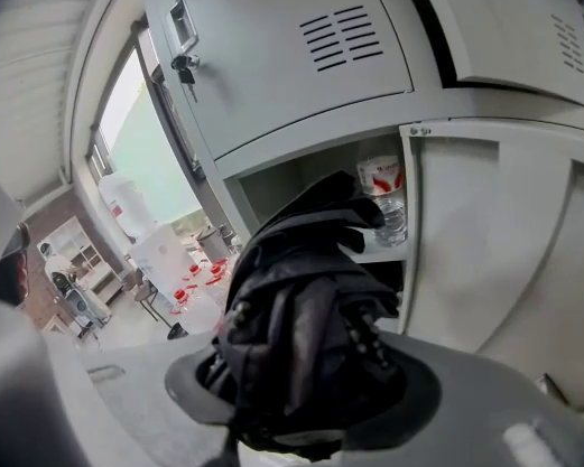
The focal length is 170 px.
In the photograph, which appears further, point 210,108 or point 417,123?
point 210,108

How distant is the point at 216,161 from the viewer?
22.3 cm

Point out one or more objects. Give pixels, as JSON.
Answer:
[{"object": "water bottle", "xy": [385, 205]}, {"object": "umbrella", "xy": [302, 295]}]

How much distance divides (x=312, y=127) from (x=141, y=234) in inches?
52.59

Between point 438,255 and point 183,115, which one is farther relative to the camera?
point 183,115

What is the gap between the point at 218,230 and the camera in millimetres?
1237

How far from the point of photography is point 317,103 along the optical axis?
148 mm

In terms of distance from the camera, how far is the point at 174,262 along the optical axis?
43.02 inches

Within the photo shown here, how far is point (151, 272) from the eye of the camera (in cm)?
103.4

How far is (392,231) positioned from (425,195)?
0.400 ft

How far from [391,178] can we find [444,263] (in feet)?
0.465

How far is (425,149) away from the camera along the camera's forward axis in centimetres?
13.2

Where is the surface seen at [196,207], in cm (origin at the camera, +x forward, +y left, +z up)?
(148.6, 89.8, 24.9)

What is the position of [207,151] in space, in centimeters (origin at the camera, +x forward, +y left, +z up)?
(22.0, 12.1, 11.9)

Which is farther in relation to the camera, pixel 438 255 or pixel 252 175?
pixel 252 175

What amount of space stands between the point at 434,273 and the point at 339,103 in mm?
237

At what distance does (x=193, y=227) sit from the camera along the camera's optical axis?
5.599 feet

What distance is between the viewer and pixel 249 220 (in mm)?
276
